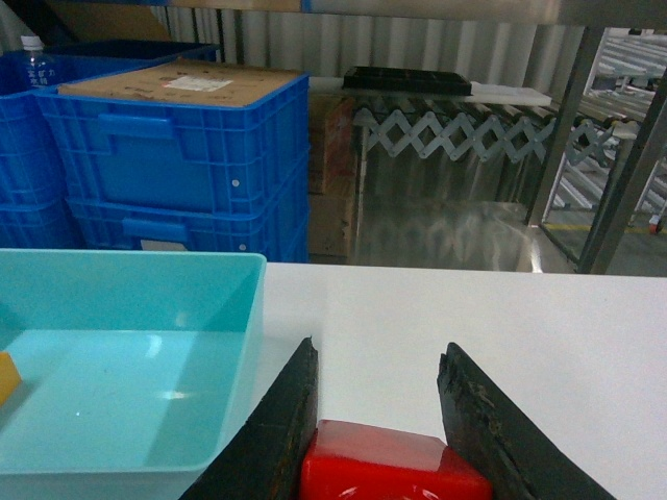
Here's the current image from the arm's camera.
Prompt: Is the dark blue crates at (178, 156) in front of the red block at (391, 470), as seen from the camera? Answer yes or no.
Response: no

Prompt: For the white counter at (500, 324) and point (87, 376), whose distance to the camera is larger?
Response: white counter at (500, 324)

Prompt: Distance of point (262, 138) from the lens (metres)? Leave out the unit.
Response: 0.611

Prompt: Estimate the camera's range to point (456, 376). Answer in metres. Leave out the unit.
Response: 0.086

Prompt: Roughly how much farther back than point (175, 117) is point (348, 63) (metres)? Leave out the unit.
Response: 1.372

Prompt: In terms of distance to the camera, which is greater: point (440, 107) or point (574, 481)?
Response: point (440, 107)

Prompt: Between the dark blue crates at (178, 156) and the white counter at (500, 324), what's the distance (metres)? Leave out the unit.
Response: 0.490

